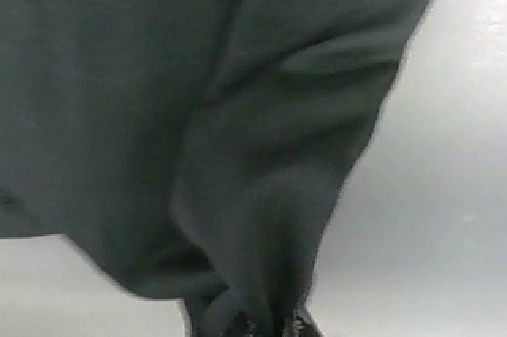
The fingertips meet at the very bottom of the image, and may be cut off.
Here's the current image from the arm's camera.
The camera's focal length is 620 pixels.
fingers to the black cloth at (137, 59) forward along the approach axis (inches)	2.0
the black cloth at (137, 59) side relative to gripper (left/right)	left
